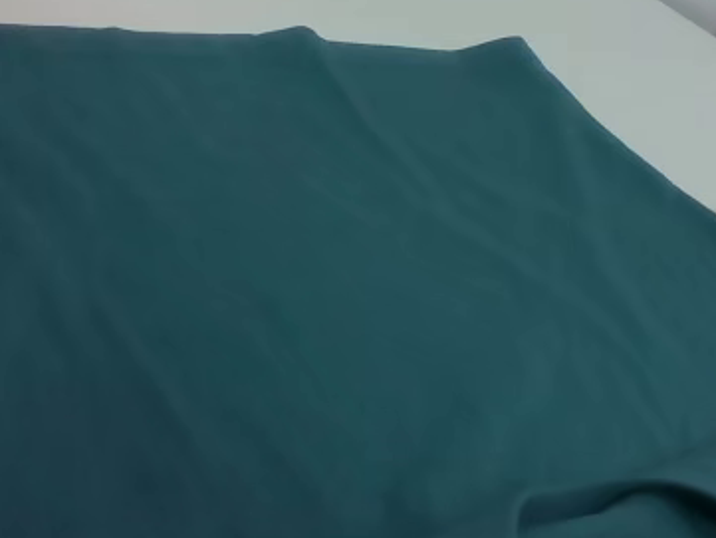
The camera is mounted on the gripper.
which one closer to camera, the surface at (601, 451) or the surface at (167, 76)?
[A] the surface at (601, 451) [B] the surface at (167, 76)
Answer:
[A] the surface at (601, 451)
which one is more distant the surface at (62, 346) or the surface at (286, 274)
[A] the surface at (286, 274) [B] the surface at (62, 346)
Answer:
[A] the surface at (286, 274)
Measured from the camera, is the surface at (153, 114) farther than the surface at (108, 227)?
[A] Yes [B] No
Answer:
[A] Yes
what is distance of the surface at (671, 493) to the camera
[A] 729 millimeters [B] 408 millimeters
Answer:
[B] 408 millimeters
Please give distance of the surface at (108, 227) from the surface at (286, 274).
[A] 67 millimeters [B] 35 millimeters
Answer:
[A] 67 millimeters
